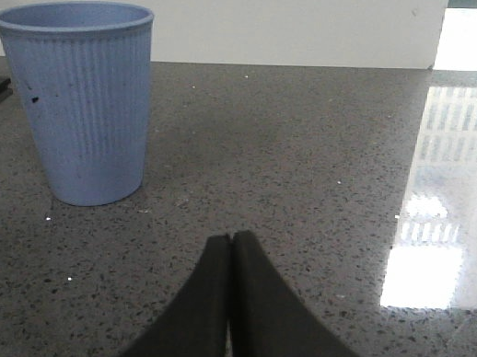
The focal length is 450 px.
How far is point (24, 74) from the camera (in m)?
0.229
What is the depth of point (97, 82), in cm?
23.1
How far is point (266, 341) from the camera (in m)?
0.069
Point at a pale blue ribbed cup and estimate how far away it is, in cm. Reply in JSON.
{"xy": [78, 55], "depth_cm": 22.1}
